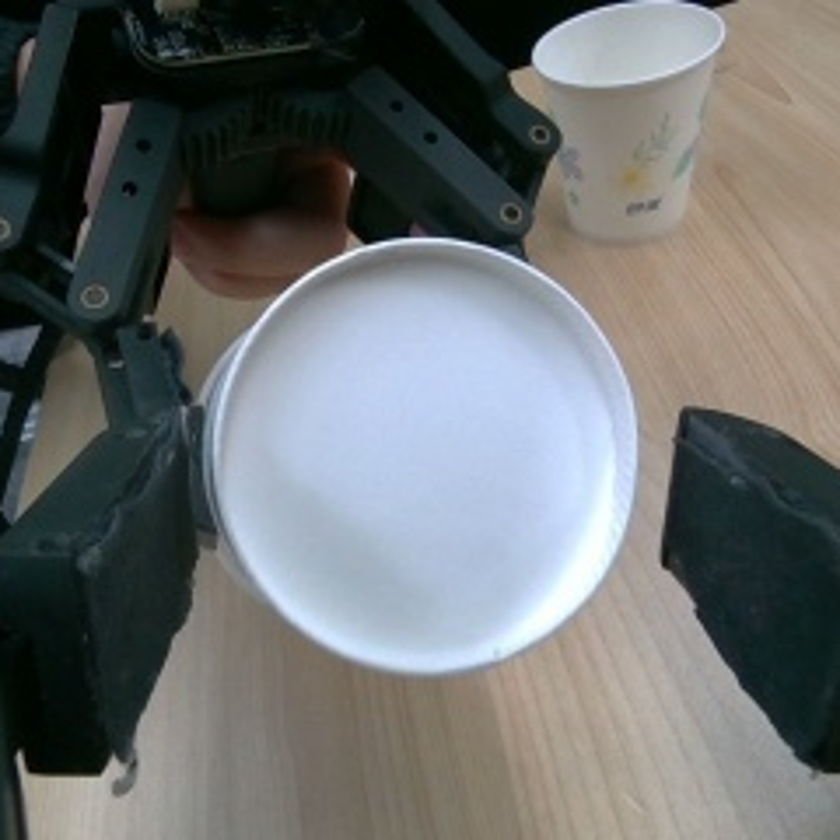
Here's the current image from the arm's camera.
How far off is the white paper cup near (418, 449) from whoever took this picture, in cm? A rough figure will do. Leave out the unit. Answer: 10
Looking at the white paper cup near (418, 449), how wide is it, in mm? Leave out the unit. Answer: 52
